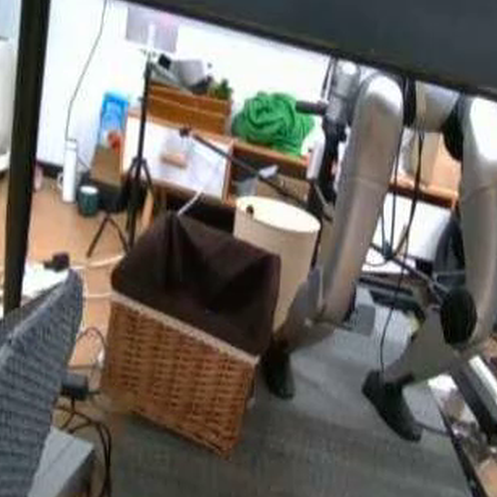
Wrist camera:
From end to end, how long is the wicker basket at (180, 378)? A rough figure will do.
29 cm
Give me the depth of the wicker basket at (180, 378). A rough figure will do.
103 cm
